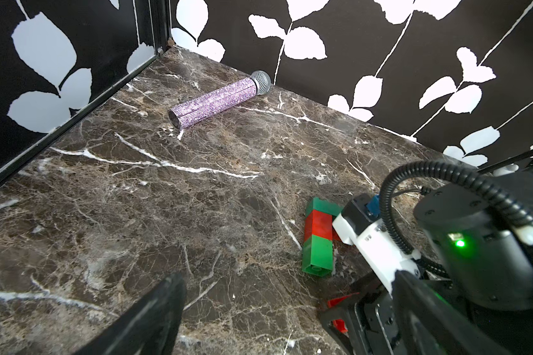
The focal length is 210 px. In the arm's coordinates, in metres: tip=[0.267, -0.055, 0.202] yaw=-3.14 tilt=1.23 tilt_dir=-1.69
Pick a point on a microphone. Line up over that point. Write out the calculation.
Microphone: pixel (198, 108)
Where the gripper would land: (227, 332)
Error right in the image ≈ -0.106 m
Error up in the image ≈ 0.283 m
Image right, in the arm's axes = (cos(yaw), sin(yaw)) = (cos(-3.14), sin(-3.14)) = (-1.000, -0.002)
Image up, in the arm's axes = (-sin(yaw), cos(yaw)) = (0.002, -1.000)
Move = error right · image right + error up · image up = -0.106 · (-1.000, -0.002) + 0.283 · (0.002, -1.000) = (0.107, -0.283) m
Target = tip + move = (0.267, -0.055) + (0.107, -0.283) = (0.374, -0.338) m
Length of the move = √(0.107² + (-0.283)²) = 0.303 m
Lined up before moving (within 0.02 m)? 0.303 ≥ 0.02, so no
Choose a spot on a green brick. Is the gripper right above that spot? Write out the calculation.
Green brick: pixel (317, 263)
Where the gripper would land: (227, 332)
Error right in the image ≈ 0.097 m
Error up in the image ≈ 0.066 m
Image right, in the arm's axes = (cos(yaw), sin(yaw)) = (cos(-3.14), sin(-3.14)) = (-1.000, -0.002)
Image up, in the arm's axes = (-sin(yaw), cos(yaw)) = (0.002, -1.000)
Move = error right · image right + error up · image up = 0.097 · (-1.000, -0.002) + 0.066 · (0.002, -1.000) = (-0.097, -0.066) m
Target = tip + move = (0.267, -0.055) + (-0.097, -0.066) = (0.170, -0.121) m
Length of the move = √((-0.097)² + (-0.066)²) = 0.117 m
Lined up (within 0.02 m)? 0.117 ≥ 0.02, so no
